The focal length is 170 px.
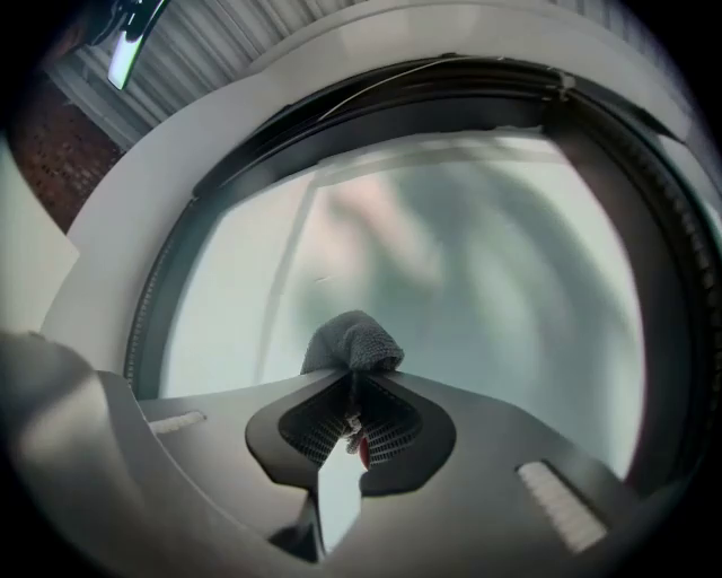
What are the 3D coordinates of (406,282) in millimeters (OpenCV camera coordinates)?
(39, -2, 141)

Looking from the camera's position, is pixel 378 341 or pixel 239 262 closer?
pixel 378 341

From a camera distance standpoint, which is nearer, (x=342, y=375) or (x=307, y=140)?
(x=342, y=375)

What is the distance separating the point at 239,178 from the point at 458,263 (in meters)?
0.45

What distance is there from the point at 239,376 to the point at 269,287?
4.58 inches

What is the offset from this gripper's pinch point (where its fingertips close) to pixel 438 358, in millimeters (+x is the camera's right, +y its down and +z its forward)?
(63, 0, 5)

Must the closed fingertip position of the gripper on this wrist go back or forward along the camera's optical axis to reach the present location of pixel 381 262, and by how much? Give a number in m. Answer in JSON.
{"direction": "forward", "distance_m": 0.050}

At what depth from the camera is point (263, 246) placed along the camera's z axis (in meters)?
0.24

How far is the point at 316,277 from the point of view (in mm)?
178

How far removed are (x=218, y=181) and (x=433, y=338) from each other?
1.740 ft

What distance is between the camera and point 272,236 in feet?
0.80

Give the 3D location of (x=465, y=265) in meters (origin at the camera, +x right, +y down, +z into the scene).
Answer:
(0.086, -0.016, 0.128)

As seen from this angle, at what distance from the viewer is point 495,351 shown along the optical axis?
0.10 meters

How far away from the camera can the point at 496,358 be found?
0.10 m

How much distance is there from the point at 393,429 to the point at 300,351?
109 mm

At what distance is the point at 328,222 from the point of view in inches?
8.07

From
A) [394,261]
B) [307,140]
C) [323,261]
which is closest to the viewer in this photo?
[394,261]

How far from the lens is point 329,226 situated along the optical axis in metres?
0.20

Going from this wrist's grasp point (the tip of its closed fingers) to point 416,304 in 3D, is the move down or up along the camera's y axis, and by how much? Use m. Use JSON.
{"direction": "up", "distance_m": 0.038}

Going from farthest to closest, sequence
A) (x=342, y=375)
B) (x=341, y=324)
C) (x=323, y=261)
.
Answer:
1. (x=323, y=261)
2. (x=341, y=324)
3. (x=342, y=375)

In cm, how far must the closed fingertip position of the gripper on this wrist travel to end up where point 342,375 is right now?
1.5

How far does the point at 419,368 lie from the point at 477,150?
27.6 centimetres

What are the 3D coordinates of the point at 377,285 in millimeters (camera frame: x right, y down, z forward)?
(14, 0, 150)

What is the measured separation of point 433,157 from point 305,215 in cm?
19.8

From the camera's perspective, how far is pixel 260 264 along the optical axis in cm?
22.6

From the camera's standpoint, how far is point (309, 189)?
0.848 feet

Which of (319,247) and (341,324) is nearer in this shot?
(341,324)
